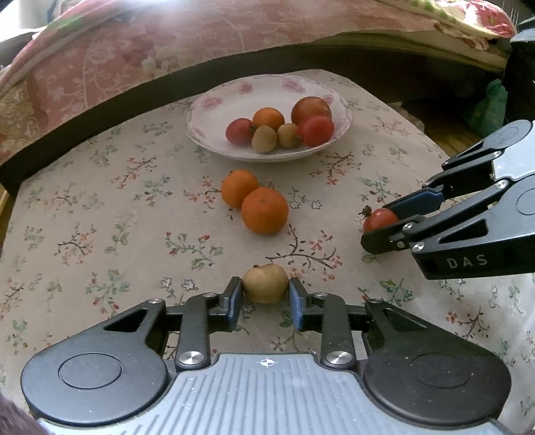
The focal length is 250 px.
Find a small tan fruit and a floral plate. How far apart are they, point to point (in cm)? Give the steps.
Small tan fruit: at (265, 283), depth ~ 14.3 cm
Floral plate: at (207, 110), depth ~ 27.7 cm
Offset across the image ~ 18.8 cm
Depth offset = 27.7 - 14.3 = 13.4 cm
Total distance = sqrt(offset across the image**2 + depth offset**2) = sqrt(18.8**2 + 13.4**2) = 23.1 cm
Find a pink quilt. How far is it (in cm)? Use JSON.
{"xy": [134, 44], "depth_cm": 24.3}
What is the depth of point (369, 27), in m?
0.344
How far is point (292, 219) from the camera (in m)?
0.207
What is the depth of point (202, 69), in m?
0.311
